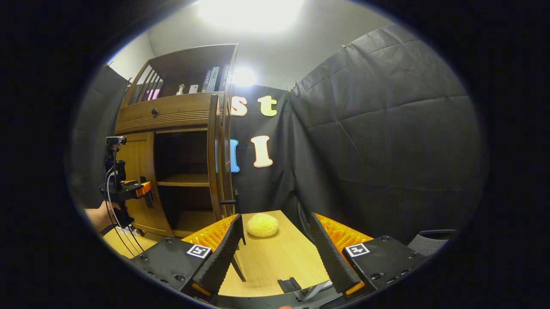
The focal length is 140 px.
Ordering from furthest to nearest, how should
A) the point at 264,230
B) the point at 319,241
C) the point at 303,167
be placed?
the point at 303,167, the point at 264,230, the point at 319,241

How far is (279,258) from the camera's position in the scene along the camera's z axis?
43.5 cm

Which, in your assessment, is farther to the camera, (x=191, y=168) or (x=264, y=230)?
(x=191, y=168)

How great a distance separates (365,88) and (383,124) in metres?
0.230

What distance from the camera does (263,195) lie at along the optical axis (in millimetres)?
1272

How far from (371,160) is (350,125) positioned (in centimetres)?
22.8

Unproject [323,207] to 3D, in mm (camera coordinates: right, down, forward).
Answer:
(331, 393, 858)

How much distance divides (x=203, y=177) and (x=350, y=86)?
2.942ft

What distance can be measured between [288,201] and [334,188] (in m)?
0.603

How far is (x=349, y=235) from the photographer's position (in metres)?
0.084

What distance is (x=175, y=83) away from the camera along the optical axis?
0.632m

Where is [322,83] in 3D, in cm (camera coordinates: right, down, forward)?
(33.3, -60.1, 80.8)

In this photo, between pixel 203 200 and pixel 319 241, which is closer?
pixel 319 241

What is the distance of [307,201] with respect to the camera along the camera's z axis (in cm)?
99.6

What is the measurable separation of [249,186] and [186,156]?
66.7 cm

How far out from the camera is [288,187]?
4.158 ft

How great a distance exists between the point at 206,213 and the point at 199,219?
94 mm

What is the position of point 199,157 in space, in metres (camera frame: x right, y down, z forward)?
(-0.476, 0.002, 0.765)

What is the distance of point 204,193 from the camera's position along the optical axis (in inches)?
31.21

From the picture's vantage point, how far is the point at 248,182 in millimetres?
1228

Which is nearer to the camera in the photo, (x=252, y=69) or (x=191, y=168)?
(x=191, y=168)

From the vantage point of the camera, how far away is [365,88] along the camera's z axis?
47.2 centimetres

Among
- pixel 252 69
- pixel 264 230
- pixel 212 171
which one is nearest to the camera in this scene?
pixel 212 171
